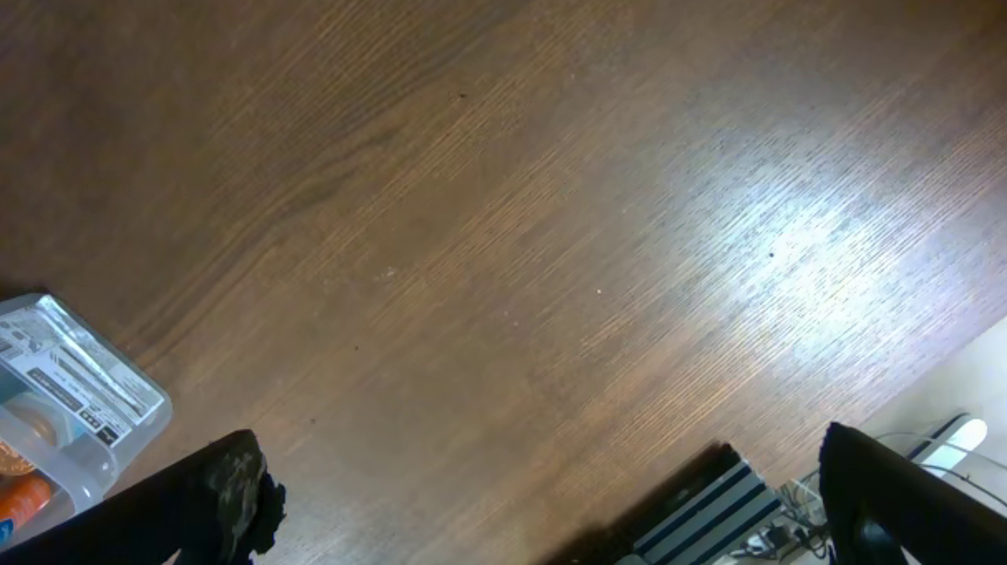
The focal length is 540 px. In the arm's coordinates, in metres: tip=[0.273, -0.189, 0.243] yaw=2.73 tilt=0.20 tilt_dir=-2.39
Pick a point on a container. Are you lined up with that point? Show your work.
Container: pixel (63, 381)
Spot straight below the gripper: (492, 222)
Error right in the picture: about -0.236 m
Error up in the picture: about -0.078 m
Picture right, in the arm's axes = (cos(yaw), sin(yaw)) = (cos(2.73), sin(2.73)) = (-0.916, 0.400)
Picture up, in the arm's axes = (-sin(yaw), cos(yaw)) = (-0.400, -0.916)
Move = error right * picture right + error up * picture up = -0.236 * (-0.916, 0.400) + (-0.078) * (-0.400, -0.916) = (0.247, -0.023) m
New position = tip + move = (0.273, -0.189) + (0.247, -0.023) = (0.520, -0.212) m
Length of the move = sqrt(0.247^2 + (-0.023)^2) = 0.248 m
Lined up (within 0.02 m)? 0.248 >= 0.02, so no
